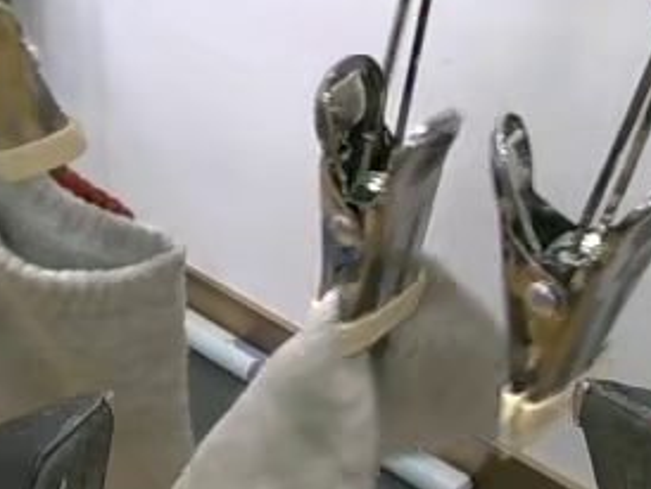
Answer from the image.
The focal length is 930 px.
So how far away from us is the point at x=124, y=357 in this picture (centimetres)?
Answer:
Roughly 25.3 cm.
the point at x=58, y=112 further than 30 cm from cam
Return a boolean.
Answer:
False
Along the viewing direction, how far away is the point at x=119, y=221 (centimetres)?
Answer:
Roughly 24.3 cm.
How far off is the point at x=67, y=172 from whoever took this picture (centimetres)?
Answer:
Roughly 24.7 cm.
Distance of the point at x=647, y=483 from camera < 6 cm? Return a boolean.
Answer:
False
